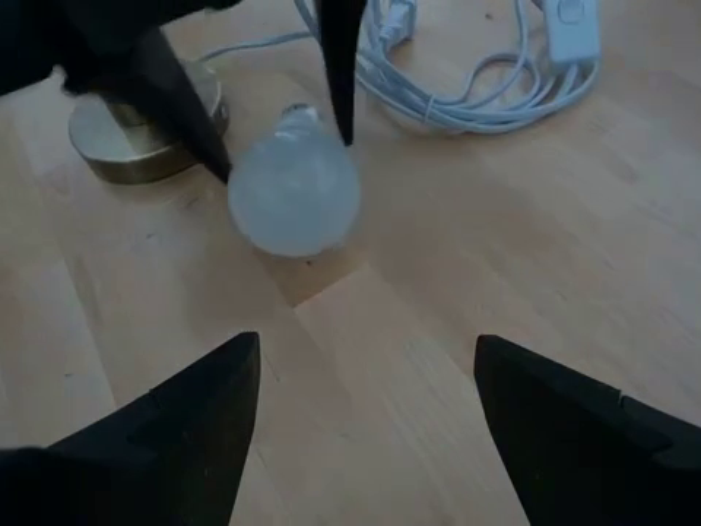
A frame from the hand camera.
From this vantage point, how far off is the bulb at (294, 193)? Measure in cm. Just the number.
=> 21
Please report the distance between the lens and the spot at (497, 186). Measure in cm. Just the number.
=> 25
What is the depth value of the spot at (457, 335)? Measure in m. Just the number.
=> 0.20
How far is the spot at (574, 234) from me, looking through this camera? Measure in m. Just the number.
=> 0.23
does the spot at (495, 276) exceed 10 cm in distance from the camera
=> yes
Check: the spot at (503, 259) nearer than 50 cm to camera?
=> yes
